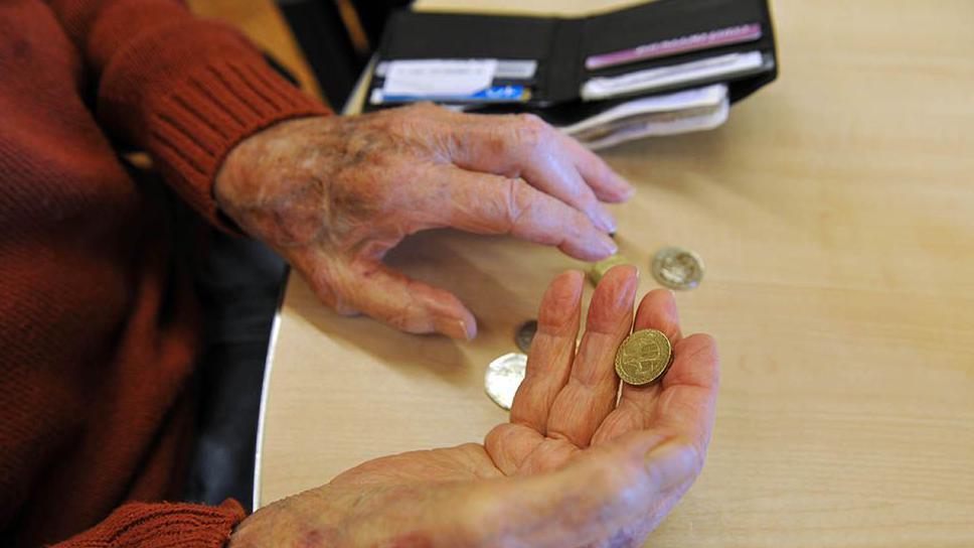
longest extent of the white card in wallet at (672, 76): 8.4 centimeters
